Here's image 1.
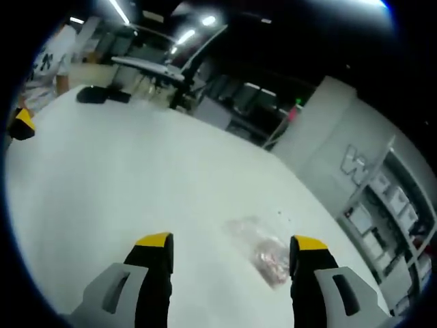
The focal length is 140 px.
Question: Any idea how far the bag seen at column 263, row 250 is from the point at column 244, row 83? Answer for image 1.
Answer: 416.3 cm

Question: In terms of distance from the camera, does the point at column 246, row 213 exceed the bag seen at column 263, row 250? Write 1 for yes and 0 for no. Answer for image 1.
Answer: 1

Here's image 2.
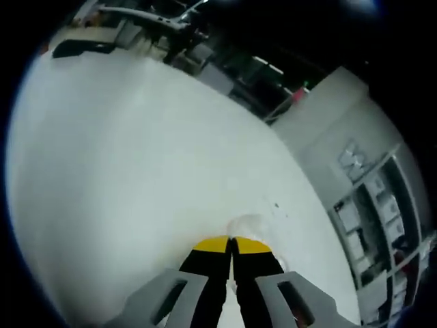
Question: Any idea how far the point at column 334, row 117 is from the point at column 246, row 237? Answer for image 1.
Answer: 261.1 cm

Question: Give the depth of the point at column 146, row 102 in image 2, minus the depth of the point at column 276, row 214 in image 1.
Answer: -14.2 cm

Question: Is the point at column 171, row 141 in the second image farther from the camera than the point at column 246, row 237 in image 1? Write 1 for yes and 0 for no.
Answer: 0

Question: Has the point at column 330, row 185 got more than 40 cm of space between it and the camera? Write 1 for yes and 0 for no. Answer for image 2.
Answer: 1

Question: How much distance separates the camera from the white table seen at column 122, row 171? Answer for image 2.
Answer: 10.2 cm

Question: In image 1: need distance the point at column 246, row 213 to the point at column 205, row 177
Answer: 10.1 cm

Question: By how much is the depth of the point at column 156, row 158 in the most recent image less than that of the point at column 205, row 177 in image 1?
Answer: 13.3 cm

